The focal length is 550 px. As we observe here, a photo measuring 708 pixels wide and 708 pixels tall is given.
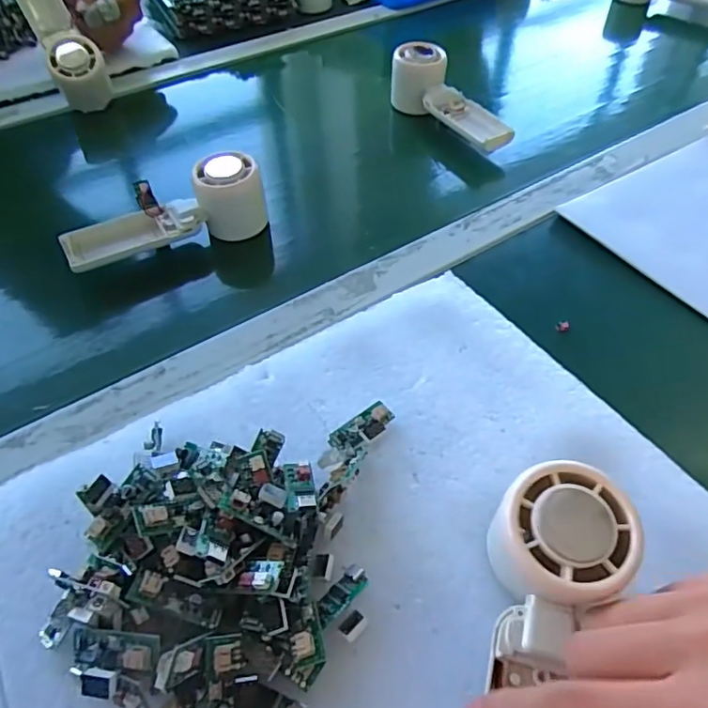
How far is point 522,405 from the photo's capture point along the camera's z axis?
32.7cm

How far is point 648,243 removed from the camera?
0.456 meters

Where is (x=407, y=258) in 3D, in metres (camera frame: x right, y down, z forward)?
(0.043, -0.078, 0.446)

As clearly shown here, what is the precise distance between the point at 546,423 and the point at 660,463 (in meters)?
0.063

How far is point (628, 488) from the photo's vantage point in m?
0.294

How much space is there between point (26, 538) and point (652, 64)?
1.023 metres

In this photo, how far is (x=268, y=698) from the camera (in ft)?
0.725

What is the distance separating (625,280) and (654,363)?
86mm

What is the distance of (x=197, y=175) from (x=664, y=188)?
41.5 cm

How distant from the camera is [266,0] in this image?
743 millimetres

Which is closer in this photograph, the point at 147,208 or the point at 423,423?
the point at 423,423

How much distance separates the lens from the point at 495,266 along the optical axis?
1.483ft

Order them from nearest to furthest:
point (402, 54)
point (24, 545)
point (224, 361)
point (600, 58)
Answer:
point (24, 545) < point (224, 361) < point (402, 54) < point (600, 58)

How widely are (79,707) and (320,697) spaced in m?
0.099

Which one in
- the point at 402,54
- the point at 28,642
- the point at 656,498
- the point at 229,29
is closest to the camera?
the point at 28,642

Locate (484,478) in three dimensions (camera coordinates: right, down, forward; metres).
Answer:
(0.070, 0.067, 0.295)

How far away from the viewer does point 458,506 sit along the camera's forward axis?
0.934 feet

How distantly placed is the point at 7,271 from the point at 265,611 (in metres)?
0.844

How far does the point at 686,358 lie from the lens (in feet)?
1.268

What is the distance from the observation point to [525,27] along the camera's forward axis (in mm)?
1014

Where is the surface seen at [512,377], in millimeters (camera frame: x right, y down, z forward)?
(98, 15, 341)

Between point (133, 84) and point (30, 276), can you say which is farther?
point (30, 276)

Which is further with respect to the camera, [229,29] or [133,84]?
[229,29]
